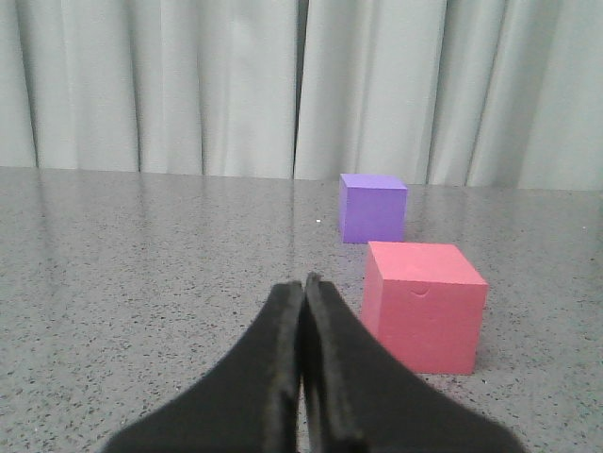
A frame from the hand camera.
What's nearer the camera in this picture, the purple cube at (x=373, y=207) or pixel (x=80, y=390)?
pixel (x=80, y=390)
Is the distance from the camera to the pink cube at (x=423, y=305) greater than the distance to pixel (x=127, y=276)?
no
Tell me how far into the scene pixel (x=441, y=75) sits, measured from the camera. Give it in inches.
27 in
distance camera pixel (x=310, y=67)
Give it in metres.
0.68 m
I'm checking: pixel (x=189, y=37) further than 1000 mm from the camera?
no
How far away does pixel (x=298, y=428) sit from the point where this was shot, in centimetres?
24 cm
